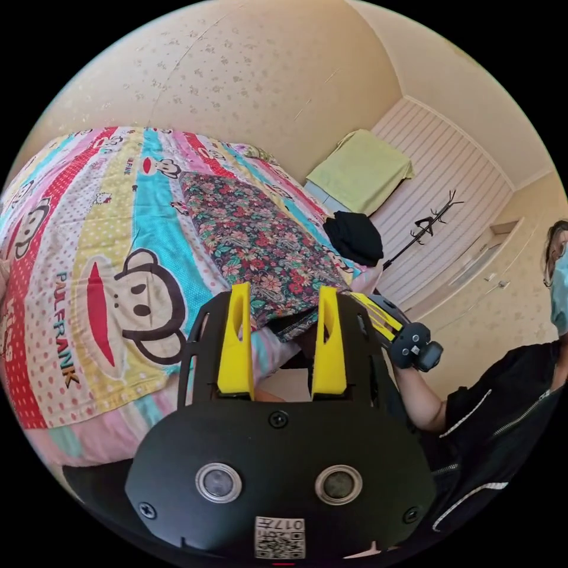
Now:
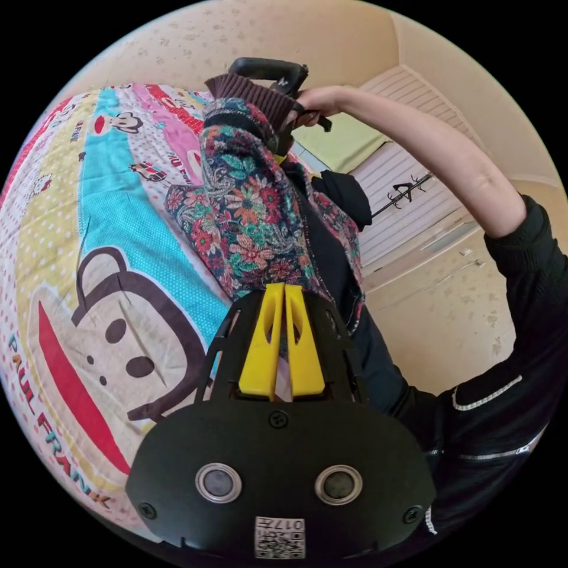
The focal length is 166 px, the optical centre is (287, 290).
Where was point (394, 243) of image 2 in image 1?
[422, 281]
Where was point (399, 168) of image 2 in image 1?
[419, 204]
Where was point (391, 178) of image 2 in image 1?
[412, 216]
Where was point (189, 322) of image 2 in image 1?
[185, 295]
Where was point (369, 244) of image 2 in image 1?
[397, 285]
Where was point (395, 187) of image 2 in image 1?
[417, 224]
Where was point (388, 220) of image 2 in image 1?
[414, 258]
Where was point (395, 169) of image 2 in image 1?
[415, 205]
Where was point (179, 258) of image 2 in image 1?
[190, 261]
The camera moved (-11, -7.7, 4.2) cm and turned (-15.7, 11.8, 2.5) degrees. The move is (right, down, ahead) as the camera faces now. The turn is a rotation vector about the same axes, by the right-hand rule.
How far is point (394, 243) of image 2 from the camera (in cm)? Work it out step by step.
Same point in image 1: (422, 281)
Lens distortion: too large to triangulate
Depth by eye: about 244.2 cm
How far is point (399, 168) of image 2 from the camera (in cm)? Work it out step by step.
Same point in image 1: (419, 204)
Lens distortion: too large to triangulate
Depth by eye: about 174.8 cm
